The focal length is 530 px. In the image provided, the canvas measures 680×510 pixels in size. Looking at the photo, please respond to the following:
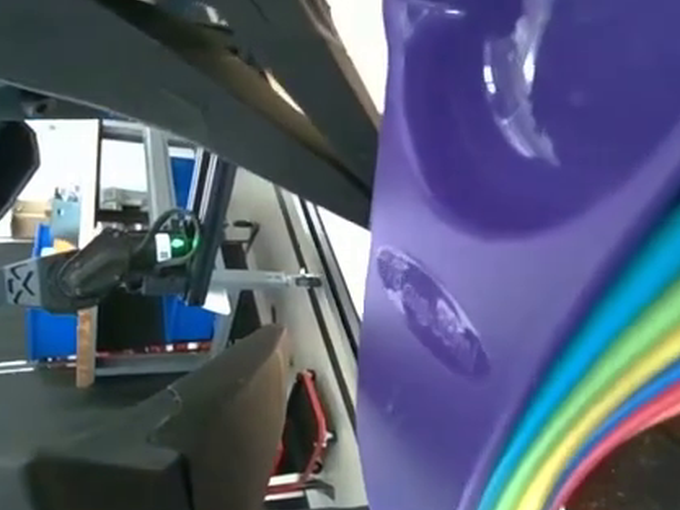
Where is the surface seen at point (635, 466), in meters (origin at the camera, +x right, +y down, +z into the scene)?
(0.039, 0.028, 0.067)

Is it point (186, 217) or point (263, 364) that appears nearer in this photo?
point (263, 364)

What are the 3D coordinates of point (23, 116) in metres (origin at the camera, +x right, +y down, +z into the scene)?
(-0.063, -0.027, 0.107)

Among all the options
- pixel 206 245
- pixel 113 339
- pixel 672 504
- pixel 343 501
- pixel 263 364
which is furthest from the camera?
pixel 113 339

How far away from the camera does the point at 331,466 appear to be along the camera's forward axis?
213.0 cm

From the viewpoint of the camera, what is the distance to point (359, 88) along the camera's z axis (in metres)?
0.097

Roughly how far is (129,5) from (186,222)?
1.529ft

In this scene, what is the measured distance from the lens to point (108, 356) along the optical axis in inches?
96.93

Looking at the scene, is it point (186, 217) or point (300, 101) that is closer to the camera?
point (300, 101)

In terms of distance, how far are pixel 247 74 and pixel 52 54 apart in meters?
0.033

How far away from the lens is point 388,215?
7.8cm

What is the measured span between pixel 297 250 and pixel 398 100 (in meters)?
2.505

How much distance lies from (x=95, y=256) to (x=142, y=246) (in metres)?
0.044

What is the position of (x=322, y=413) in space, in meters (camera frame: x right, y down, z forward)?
(-0.073, 0.660, 2.205)

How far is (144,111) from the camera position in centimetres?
9.6

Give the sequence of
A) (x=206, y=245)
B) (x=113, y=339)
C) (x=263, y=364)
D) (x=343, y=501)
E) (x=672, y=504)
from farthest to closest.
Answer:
1. (x=113, y=339)
2. (x=343, y=501)
3. (x=206, y=245)
4. (x=263, y=364)
5. (x=672, y=504)

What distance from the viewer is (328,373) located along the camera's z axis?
220.0cm

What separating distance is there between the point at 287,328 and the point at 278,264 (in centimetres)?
34.0

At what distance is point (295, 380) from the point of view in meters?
2.379

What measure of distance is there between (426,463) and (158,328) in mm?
2609

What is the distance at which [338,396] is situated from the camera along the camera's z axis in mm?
2115

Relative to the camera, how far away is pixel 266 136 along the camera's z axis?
95 millimetres
